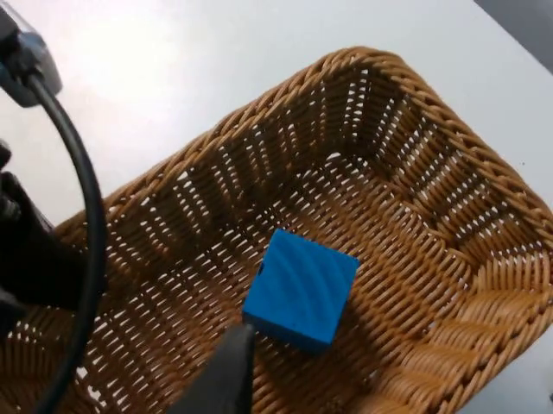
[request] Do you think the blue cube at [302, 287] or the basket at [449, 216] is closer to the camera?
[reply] The blue cube is nearer.
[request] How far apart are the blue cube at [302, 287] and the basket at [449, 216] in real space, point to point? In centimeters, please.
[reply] It comes to 15.7 centimeters.
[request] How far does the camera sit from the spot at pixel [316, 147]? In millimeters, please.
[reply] Depth: 406 millimeters.
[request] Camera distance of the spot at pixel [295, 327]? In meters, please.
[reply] It's about 0.264 meters away.
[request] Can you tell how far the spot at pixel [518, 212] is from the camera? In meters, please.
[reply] Estimated at 0.314 meters.
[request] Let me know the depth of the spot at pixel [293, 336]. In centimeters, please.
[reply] The camera is 28.4 centimeters from the spot at pixel [293, 336].
